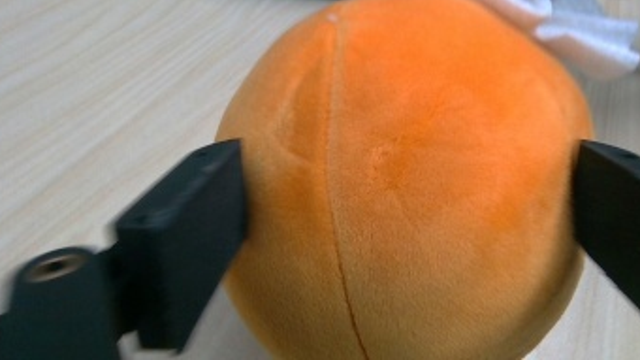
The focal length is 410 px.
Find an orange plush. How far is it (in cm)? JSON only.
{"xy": [407, 115], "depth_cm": 8.6}
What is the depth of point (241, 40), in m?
0.263
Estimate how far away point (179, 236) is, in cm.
6.4
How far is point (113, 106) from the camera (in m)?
0.214
